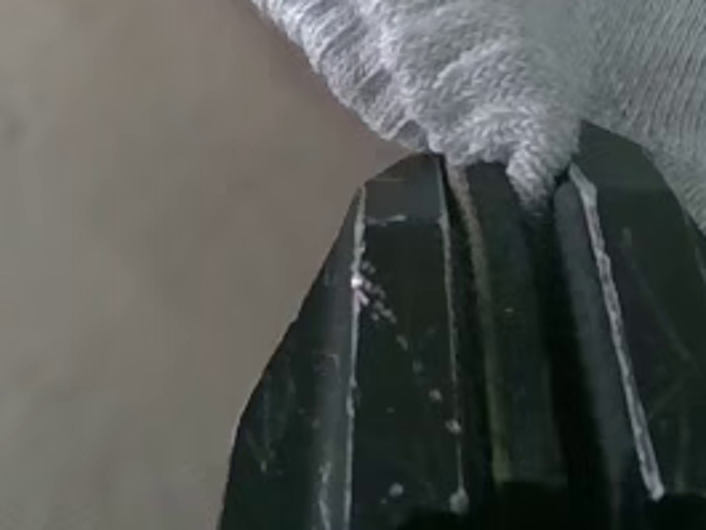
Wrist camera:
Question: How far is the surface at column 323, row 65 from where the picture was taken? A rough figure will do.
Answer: about 11 centimetres

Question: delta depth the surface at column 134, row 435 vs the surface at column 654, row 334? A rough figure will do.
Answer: about 4 centimetres

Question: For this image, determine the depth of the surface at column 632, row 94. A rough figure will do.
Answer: about 10 centimetres

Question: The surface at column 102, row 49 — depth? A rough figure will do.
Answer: about 11 centimetres

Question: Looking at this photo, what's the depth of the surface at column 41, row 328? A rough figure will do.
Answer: about 10 centimetres

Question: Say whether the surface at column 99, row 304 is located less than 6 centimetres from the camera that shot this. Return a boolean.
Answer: false

